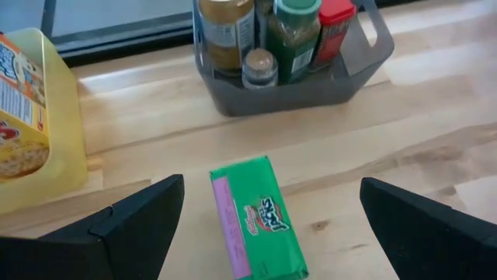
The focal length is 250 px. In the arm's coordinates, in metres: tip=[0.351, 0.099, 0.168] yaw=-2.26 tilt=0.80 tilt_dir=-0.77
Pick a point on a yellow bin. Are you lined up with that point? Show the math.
Yellow bin: at (59, 178)
Where the gripper would land if it went straight down: (263, 205)
Gap right in the image ≈ -0.192 m
Gap up in the image ≈ 0.045 m
Image right, in the arm's axes = (cos(yaw), sin(yaw)) = (cos(-2.26), sin(-2.26)) = (-0.636, -0.772)
Image up, in the arm's axes = (-sin(yaw), cos(yaw)) = (0.772, -0.636)
Move = gap right * image right + gap up * image up = -0.192 * (-0.636, -0.772) + 0.045 * (0.772, -0.636) = (0.157, 0.120) m
Goal = tip + move = (0.351, 0.099) + (0.157, 0.120) = (0.508, 0.219) m
Distance to move = sqrt(0.157^2 + 0.120^2) = 0.198 m
Lined up (within 0.02 m)? 0.198 >= 0.02, so no
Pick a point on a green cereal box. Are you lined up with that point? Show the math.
Green cereal box: at (266, 257)
Where the gripper would land if it went straight down: (263, 205)
Gap right in the image ≈ 0.002 m
Gap up in the image ≈ -0.027 m
Image right, in the arm's axes = (cos(yaw), sin(yaw)) = (cos(-2.26), sin(-2.26)) = (-0.636, -0.772)
Image up, in the arm's axes = (-sin(yaw), cos(yaw)) = (0.772, -0.636)
Move = gap right * image right + gap up * image up = 0.002 * (-0.636, -0.772) + (-0.027) * (0.772, -0.636) = (-0.022, 0.016) m
Goal = tip + move = (0.351, 0.099) + (-0.022, 0.016) = (0.329, 0.115) m
Distance to move = sqrt((-0.022)^2 + 0.016^2) = 0.027 m
Lined up (within 0.02 m)? 0.027 >= 0.02, so no
